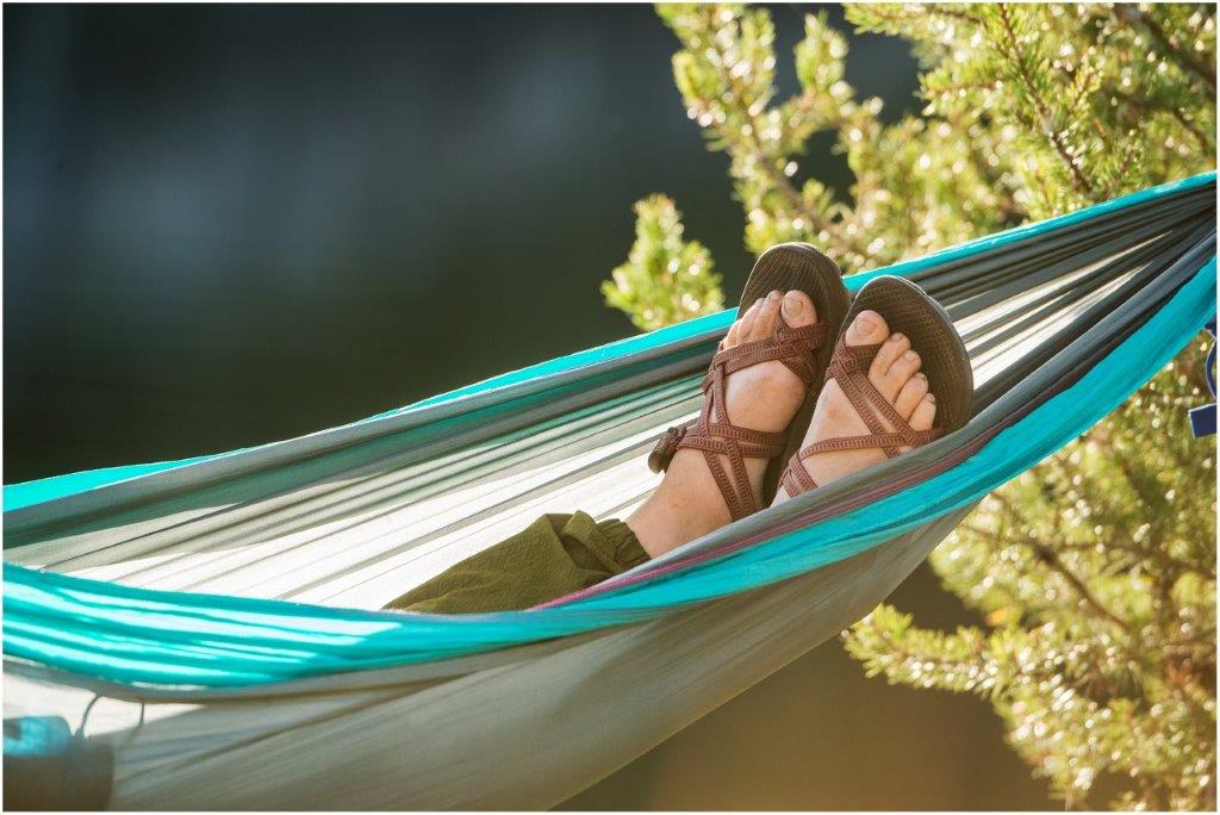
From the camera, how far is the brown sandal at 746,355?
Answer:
It's about 138.7 cm away.
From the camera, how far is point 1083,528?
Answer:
It's about 168.7 cm away.
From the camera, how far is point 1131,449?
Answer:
It's about 162.8 cm away.
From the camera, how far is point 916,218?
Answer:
It's about 178.8 cm away.
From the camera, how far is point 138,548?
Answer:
It's about 122.7 cm away.
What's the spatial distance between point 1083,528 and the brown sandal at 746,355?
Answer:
roughly 50.3 cm
